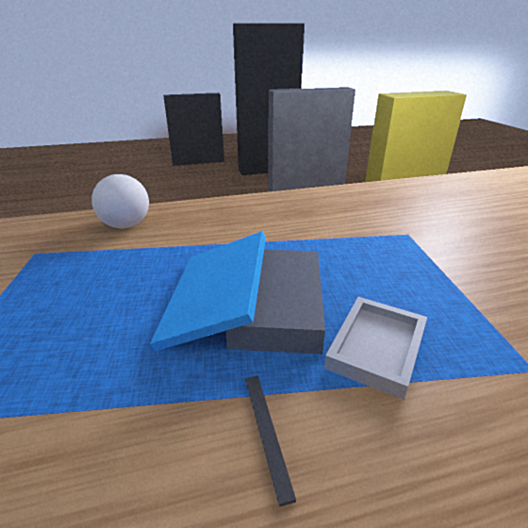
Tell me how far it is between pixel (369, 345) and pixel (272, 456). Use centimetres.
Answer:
12.9 cm
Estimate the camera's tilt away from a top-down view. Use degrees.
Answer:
58°
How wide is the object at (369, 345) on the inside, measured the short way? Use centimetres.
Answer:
5.1 cm
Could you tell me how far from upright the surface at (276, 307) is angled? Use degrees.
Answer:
90°
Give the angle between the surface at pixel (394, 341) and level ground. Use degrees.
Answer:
0°
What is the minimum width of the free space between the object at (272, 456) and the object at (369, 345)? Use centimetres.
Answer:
5.5 cm
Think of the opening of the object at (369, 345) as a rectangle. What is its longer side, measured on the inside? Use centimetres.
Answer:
7.6 cm
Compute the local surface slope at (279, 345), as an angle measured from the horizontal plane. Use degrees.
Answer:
90°
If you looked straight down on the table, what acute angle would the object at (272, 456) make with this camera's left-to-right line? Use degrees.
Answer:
76°
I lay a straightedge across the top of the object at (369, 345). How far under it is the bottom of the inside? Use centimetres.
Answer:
0.9 cm
